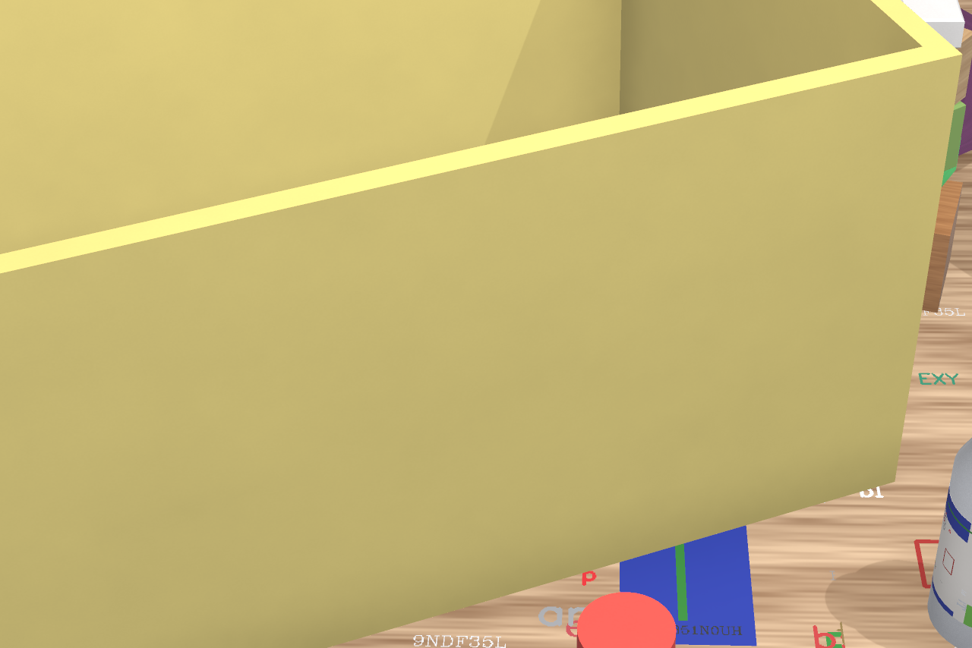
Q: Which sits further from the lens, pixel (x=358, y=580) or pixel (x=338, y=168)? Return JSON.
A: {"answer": "pixel (x=338, y=168)"}
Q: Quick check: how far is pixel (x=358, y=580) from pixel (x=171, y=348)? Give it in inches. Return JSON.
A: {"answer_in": 5.9}
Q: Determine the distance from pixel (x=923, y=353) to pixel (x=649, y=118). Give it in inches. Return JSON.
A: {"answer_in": 11.6}
